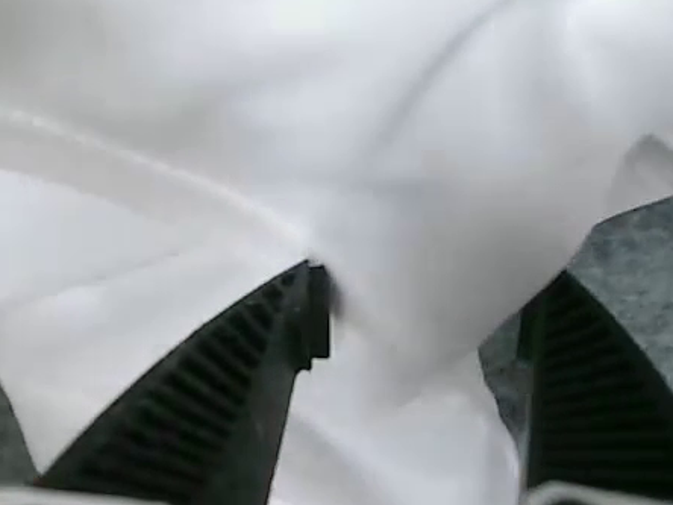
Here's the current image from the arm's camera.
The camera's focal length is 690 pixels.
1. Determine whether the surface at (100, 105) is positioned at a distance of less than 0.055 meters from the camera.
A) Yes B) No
B
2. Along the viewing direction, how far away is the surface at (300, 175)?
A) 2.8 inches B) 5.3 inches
B
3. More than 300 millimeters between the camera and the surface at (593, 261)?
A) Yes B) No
B
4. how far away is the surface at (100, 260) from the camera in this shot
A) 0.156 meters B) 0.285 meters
A
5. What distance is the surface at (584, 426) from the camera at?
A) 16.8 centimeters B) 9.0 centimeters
B
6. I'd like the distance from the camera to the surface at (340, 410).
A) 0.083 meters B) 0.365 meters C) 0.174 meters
C
